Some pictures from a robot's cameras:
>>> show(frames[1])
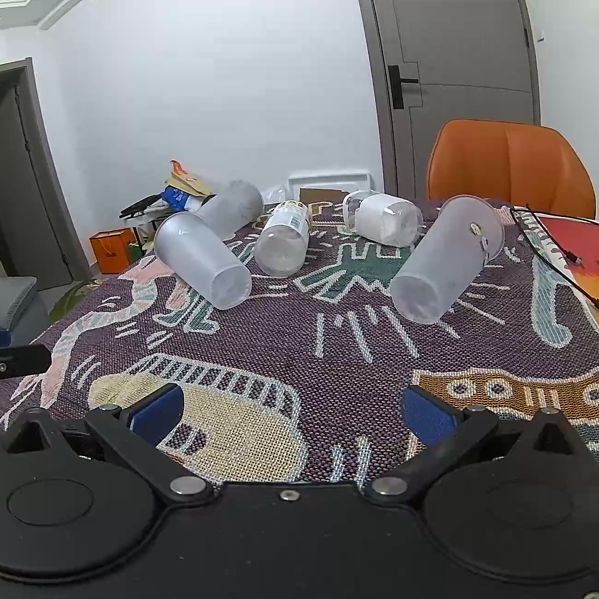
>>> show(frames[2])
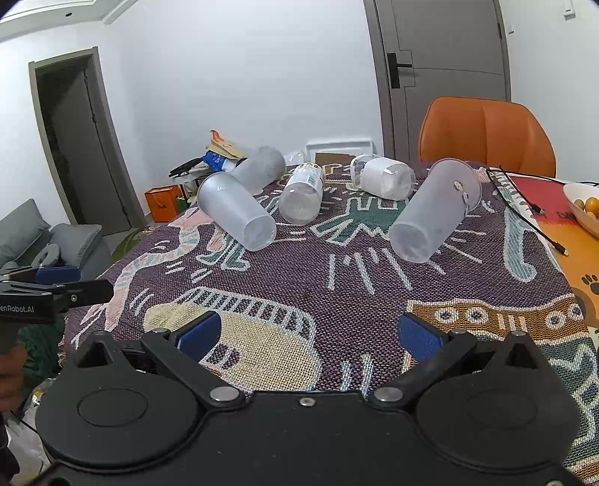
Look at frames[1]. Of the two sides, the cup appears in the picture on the right.
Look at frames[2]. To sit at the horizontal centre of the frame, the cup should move left.
